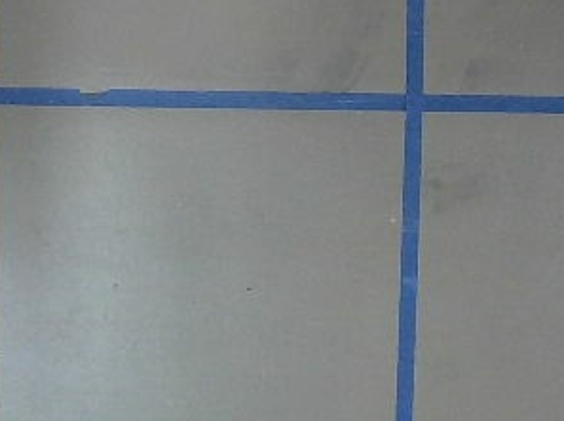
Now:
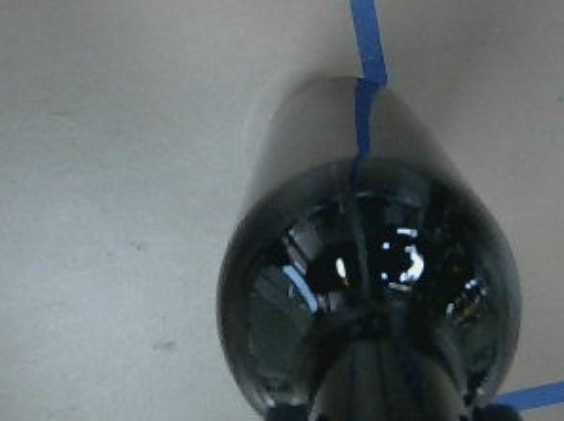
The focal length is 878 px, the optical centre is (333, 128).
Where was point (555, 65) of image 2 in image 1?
[115, 260]
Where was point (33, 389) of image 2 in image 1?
out of view
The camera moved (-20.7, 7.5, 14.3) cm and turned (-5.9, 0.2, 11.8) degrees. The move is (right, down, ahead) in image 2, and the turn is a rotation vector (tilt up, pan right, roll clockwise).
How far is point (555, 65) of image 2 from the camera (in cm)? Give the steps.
Match in image 1: (115, 260)
Lens distortion: small
With the camera's turn undone = (115, 260) rotated by (5.9, -0.2, -11.8) degrees = (137, 211)
Shift in x = 137 - 555 = -418 px
Pixels from centre = 137 - 333 = -196 px
Depth = (focal length * move right - pixels from centre * move ahead) / shift = (878 * (-20.7) - (-196) * 14.3) / (-418) = (-18174.6 - (-2802.8)) / (-418) = -15371.8 / (-418) = 36.8 cm
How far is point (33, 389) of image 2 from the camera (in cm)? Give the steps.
Match in image 1: out of view, so can't triangulate
Depth ≈ 37.9 cm
